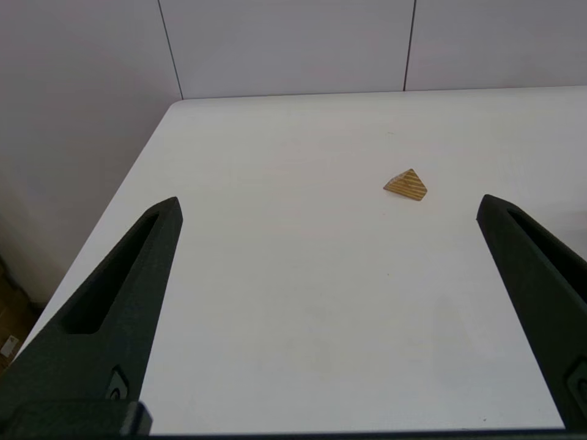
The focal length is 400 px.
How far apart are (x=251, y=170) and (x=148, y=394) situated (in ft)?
1.015

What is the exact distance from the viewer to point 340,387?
0.294m

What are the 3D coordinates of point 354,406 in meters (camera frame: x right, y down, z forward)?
(0.044, 0.136, 0.283)

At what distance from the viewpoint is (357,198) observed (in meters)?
0.472

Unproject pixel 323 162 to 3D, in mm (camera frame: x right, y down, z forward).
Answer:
(42, -79, 538)

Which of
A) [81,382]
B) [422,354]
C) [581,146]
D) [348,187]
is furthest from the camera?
[581,146]

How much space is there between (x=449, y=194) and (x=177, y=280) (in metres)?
0.324

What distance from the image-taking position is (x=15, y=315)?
1212 mm

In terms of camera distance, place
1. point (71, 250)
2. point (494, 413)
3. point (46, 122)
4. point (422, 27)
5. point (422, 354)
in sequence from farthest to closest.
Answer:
point (71, 250), point (46, 122), point (422, 27), point (422, 354), point (494, 413)

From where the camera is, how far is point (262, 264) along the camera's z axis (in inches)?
15.68

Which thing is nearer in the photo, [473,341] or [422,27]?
[473,341]

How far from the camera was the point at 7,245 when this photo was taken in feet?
3.589

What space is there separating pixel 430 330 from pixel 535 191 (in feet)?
0.844

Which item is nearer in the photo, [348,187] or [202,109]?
[348,187]

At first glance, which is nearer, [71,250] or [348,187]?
[348,187]

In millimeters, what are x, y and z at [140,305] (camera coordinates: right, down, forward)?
(-33, 18, 86)

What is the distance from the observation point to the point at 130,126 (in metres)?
0.777

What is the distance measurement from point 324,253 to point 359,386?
0.476 feet

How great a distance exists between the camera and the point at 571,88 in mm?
686

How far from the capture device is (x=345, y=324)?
0.338 metres

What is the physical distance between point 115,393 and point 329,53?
0.681m

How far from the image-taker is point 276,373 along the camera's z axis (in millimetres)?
308

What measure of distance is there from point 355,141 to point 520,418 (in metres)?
0.407
